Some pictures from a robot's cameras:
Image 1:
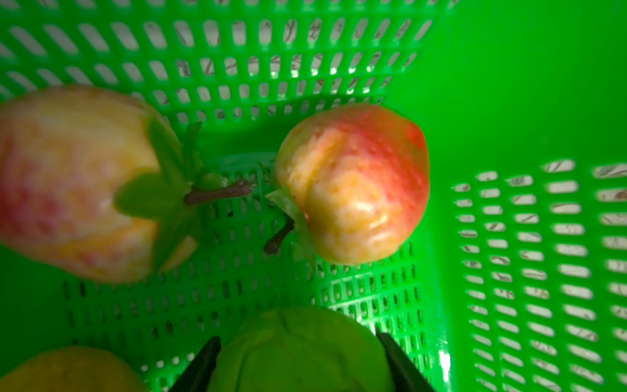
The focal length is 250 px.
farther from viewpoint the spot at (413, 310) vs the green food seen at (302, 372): the spot at (413, 310)
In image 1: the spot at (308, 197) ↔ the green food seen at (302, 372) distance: 47 millimetres
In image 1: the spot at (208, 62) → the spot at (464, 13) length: 78 millimetres
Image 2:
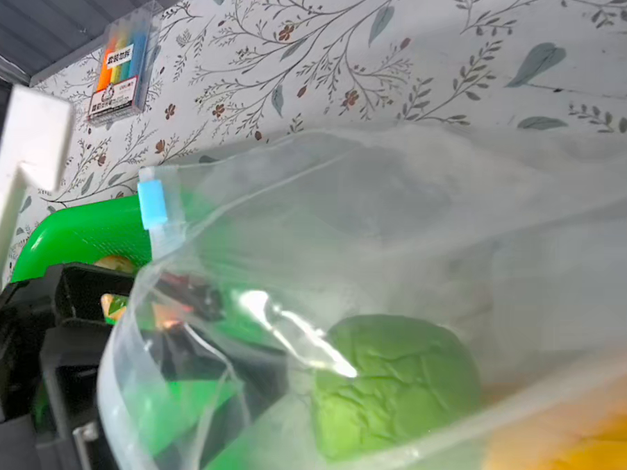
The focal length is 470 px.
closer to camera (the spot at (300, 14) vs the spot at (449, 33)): the spot at (449, 33)
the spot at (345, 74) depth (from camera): 400 millimetres
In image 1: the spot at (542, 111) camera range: 93 millimetres
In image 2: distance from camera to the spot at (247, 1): 486 millimetres
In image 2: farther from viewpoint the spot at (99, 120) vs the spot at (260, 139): the spot at (99, 120)
